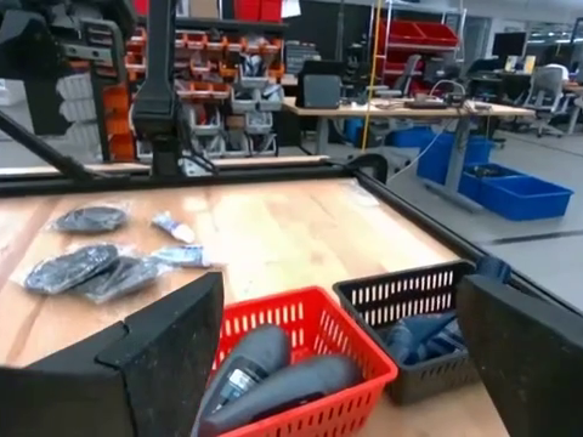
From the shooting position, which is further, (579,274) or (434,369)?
(579,274)

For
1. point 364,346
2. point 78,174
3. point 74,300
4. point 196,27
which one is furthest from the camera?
point 196,27

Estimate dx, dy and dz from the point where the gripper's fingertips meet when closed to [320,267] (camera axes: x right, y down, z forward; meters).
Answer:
(0.022, 0.040, 0.364)

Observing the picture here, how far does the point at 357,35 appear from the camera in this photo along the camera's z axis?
4897 millimetres

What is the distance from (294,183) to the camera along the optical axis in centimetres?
76.2

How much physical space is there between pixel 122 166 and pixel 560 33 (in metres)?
6.125

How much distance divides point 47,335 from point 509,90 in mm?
5317

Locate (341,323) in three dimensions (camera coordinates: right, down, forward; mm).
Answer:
(38, 80, 297)

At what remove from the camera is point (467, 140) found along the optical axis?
2.972 m

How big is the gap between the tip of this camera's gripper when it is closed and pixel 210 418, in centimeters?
16.6

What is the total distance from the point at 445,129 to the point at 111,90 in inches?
101.18

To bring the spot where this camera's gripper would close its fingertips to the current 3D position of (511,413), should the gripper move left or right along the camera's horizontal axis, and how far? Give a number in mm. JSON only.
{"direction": "right", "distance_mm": 33}

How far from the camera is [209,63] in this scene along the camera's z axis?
221.5 centimetres

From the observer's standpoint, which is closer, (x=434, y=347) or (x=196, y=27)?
(x=434, y=347)

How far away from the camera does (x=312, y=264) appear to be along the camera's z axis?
0.479m

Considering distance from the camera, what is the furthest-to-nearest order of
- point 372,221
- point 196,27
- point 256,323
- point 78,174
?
point 196,27, point 78,174, point 372,221, point 256,323

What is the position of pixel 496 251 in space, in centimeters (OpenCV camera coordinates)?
(127.0, 20.8, 239.2)

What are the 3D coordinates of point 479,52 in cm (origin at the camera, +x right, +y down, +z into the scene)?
(250.9, -221.6, 515.3)

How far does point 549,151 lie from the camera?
489.9 centimetres

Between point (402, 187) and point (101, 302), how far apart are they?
3.255 meters

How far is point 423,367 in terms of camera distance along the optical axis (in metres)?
0.276

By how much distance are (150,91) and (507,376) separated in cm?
69.4

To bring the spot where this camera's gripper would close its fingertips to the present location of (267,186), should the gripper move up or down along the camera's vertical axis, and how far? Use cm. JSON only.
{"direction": "up", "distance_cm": 8.0}

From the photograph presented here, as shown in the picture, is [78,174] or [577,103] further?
[577,103]

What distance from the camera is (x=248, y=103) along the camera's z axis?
2.233 m

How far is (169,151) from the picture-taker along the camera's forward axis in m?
0.713

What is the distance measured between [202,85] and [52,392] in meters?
2.365
